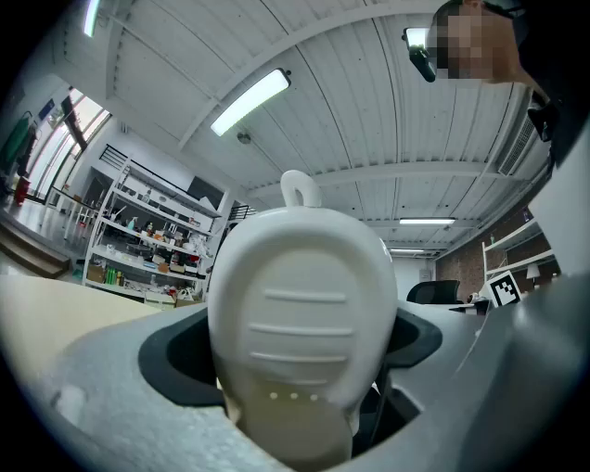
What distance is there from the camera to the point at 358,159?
1813 millimetres

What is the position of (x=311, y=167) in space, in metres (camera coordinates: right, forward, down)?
(0.273, 2.203, -1.159)

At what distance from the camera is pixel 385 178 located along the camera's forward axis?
5.959ft

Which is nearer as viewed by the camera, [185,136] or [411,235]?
[185,136]

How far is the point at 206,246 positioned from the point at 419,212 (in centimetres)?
453.9

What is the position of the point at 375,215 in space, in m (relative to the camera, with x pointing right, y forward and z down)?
(2.017, 3.213, -0.506)

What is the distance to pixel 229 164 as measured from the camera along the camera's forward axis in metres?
2.459

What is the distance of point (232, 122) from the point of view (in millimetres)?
1236

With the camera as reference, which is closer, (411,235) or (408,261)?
(411,235)

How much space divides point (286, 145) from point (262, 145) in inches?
15.39

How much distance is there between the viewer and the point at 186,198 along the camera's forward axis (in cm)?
194.6

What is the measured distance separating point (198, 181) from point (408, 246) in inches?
323.92

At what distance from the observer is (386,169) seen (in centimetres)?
170.5

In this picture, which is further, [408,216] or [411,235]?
[411,235]

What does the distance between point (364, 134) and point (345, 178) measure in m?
0.732

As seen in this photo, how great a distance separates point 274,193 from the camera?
290.8 centimetres

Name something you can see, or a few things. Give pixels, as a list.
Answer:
- soap dish (304, 304)

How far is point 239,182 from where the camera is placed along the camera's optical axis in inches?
119.42
